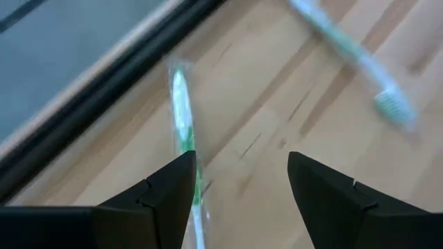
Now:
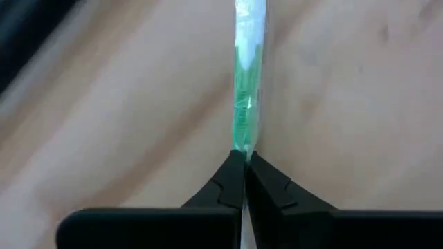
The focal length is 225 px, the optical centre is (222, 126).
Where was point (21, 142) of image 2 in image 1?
hidden
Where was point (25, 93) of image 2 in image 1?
[70, 188]
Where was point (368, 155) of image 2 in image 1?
[284, 223]
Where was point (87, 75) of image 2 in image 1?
[115, 176]
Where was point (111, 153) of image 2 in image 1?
hidden
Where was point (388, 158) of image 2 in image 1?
[295, 225]
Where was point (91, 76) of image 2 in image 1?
[117, 177]
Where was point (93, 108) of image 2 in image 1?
hidden
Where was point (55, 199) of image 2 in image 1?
out of view
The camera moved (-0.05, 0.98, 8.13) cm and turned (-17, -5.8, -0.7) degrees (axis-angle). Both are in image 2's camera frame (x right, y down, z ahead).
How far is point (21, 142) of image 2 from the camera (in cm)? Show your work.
Same point in image 1: hidden, so can't triangulate
Depth by eye ≈ 11.7 cm
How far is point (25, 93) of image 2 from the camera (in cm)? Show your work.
Same point in image 1: (70, 188)
Lens distortion: small
Without the rotation = (70, 188) rotated by (17, 5.8, 0.7) degrees = (105, 117)
Shift in x = 105 - 25 = 80 px
Pixels from centre = 105 - 222 = -117 px
Depth = (focal length * move right - pixels from centre * move ahead) / shift = (225 * (-0.05) - (-117) * 8.13) / 80 = (-11.25 - (-951.21)) / 80 = 939.96 / 80 = 11.7 cm
